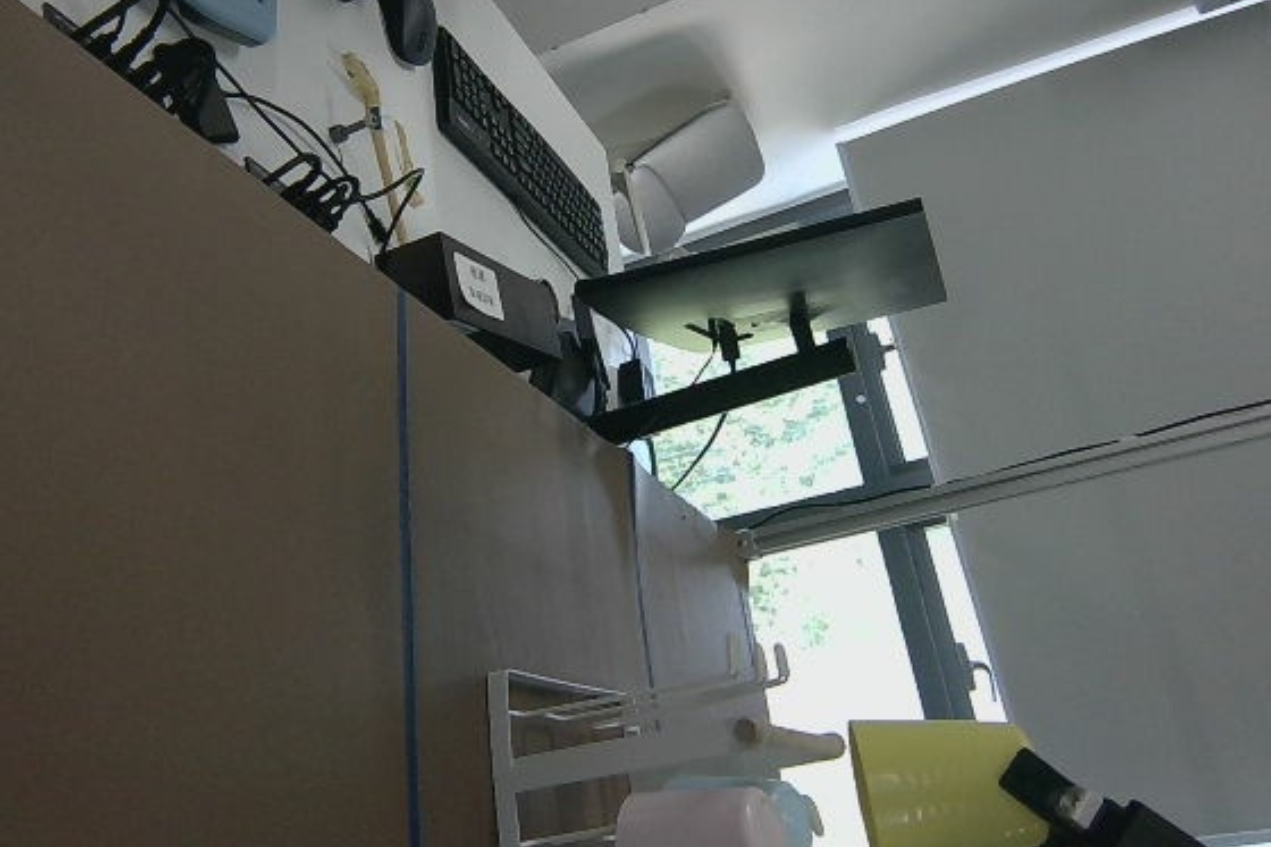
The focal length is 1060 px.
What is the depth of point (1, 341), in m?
0.418
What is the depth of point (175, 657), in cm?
45.4
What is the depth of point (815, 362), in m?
1.144
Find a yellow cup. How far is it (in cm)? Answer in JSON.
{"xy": [940, 816], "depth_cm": 51.9}
